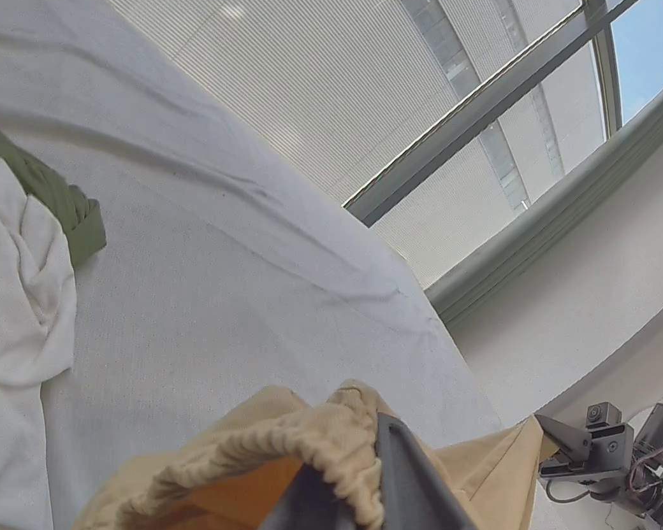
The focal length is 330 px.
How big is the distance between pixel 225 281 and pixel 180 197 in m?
0.140

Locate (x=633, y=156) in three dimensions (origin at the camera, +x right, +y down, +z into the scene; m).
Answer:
(1.909, -0.672, 1.523)

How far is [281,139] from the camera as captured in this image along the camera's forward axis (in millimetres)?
1223

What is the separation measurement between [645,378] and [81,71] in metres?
2.989

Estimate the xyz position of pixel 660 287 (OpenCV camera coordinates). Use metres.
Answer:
(1.883, 0.161, 1.371)

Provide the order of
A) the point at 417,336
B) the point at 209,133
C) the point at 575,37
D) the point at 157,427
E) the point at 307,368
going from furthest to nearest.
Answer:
the point at 575,37 > the point at 417,336 > the point at 209,133 > the point at 307,368 > the point at 157,427

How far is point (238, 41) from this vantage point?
0.944 meters

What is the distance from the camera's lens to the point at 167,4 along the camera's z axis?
79.3 centimetres

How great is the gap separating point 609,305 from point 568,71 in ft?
4.375

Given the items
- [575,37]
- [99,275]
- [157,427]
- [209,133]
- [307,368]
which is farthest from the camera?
[575,37]

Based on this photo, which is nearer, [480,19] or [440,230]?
[480,19]

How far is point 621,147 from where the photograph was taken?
1.455 meters

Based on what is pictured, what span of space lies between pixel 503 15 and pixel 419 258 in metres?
1.276

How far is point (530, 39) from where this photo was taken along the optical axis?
3.857 feet

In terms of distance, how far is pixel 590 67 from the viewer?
49.65 inches

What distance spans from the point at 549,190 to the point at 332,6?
4.971 feet

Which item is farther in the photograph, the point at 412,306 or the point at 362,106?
the point at 362,106

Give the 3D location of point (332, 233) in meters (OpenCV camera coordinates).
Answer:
(0.003, -0.089, 0.931)

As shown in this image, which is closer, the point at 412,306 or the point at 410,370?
the point at 410,370

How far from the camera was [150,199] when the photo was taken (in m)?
0.377

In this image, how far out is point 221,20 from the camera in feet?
2.893

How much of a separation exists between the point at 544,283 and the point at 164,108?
2109 mm

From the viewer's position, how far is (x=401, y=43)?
1.092 metres
